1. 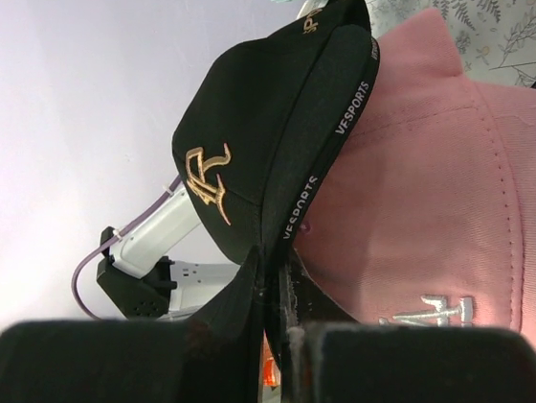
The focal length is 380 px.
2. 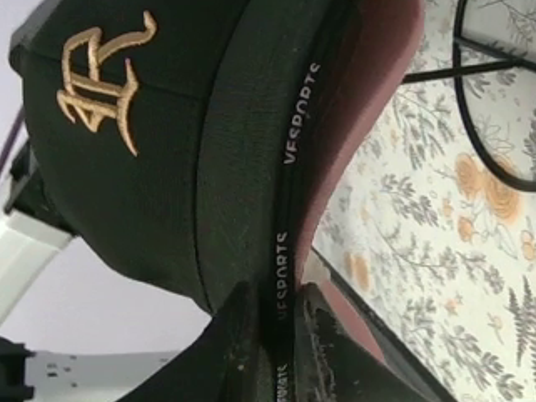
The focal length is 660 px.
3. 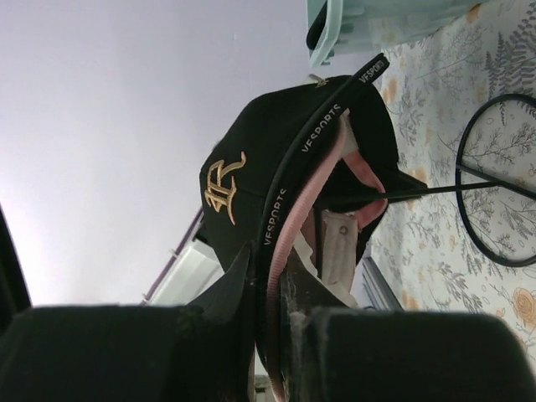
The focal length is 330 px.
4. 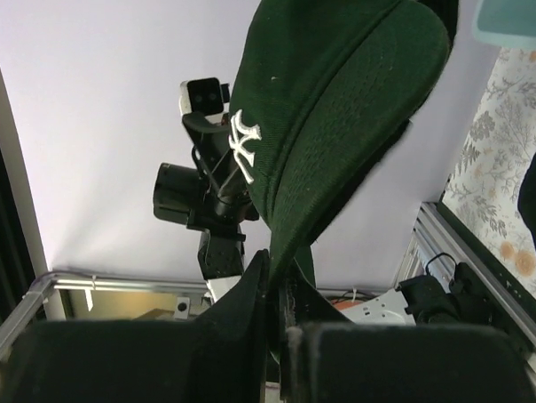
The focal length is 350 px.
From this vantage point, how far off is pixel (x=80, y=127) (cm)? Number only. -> 73.8
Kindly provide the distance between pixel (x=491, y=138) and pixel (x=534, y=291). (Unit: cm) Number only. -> 26.8
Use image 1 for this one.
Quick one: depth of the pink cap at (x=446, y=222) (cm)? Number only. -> 15.0
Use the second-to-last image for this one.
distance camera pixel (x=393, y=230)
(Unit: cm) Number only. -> 57.9
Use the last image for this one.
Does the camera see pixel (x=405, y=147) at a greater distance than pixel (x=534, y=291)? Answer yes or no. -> Yes.
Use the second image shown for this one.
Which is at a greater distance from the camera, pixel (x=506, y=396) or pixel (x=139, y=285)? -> pixel (x=139, y=285)
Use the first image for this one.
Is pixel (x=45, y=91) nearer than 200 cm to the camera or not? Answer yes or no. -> Yes.
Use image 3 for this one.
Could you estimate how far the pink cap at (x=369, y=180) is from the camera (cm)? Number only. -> 19.7
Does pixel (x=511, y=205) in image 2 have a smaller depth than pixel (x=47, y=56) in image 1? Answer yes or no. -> Yes.
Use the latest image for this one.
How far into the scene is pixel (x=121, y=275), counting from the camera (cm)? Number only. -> 93.6
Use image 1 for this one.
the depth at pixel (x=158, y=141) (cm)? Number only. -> 83.1
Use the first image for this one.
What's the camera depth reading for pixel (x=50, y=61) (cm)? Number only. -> 73.2
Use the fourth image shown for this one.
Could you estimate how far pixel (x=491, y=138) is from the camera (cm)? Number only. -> 60.6
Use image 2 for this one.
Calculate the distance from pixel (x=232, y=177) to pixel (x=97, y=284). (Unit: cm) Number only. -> 84.9
